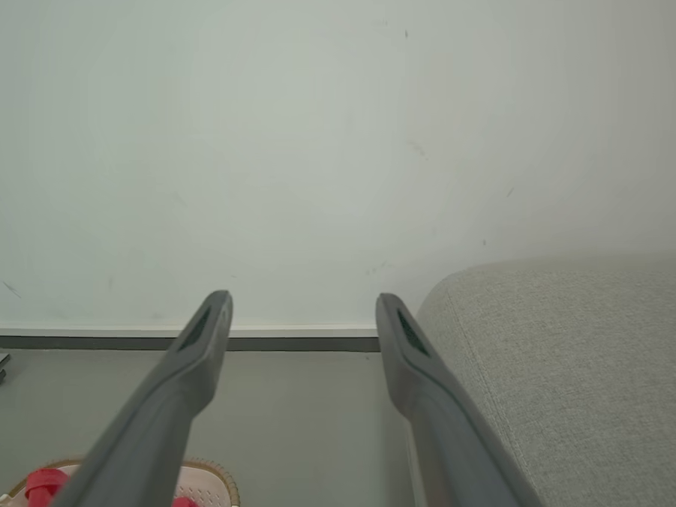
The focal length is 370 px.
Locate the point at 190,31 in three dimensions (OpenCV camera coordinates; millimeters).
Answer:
(-224, -337, 556)

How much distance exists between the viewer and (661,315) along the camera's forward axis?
0.31 metres

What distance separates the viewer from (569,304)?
346 mm

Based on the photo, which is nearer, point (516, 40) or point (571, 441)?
point (571, 441)

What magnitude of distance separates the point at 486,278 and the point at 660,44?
17.70 inches

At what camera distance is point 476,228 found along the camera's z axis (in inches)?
26.54

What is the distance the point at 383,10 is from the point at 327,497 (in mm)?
717

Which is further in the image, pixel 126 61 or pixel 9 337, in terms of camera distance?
pixel 9 337

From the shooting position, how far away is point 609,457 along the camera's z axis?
0.719 feet

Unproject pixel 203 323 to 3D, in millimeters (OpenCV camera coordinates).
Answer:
(-35, 18, 91)

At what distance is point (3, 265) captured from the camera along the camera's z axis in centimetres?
74.7

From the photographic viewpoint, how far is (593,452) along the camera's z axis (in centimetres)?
22.5

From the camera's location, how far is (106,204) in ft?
2.23

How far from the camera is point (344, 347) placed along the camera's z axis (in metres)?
0.80

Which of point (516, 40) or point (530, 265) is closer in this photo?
point (530, 265)

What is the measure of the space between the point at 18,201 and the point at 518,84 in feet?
3.04

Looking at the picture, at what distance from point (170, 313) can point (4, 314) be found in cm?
44.4
